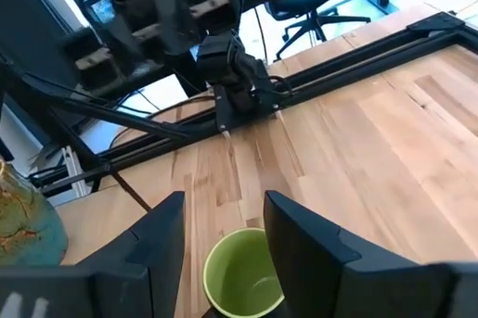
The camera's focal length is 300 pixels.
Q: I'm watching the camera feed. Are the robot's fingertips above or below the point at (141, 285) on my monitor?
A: above
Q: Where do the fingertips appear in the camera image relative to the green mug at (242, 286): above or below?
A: above
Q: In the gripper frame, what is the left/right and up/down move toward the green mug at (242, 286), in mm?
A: 38 mm to the right; 210 mm down
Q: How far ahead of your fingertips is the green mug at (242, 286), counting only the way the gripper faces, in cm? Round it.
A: approx. 17 cm
